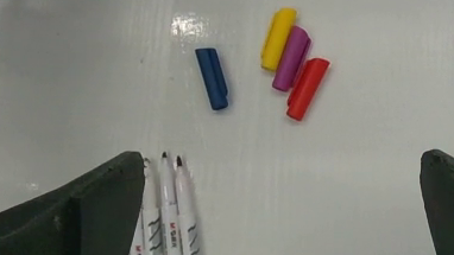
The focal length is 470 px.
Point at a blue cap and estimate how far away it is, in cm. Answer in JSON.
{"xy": [207, 57], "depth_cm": 29.6}
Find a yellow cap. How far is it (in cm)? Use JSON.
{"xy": [283, 19], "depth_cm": 29.9}
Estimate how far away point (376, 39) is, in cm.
30.5
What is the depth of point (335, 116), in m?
0.30
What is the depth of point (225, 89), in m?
0.29
